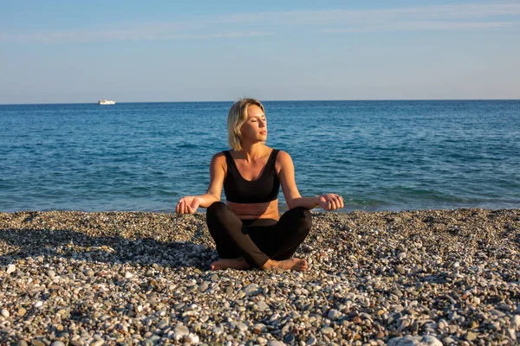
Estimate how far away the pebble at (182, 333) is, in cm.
387.1
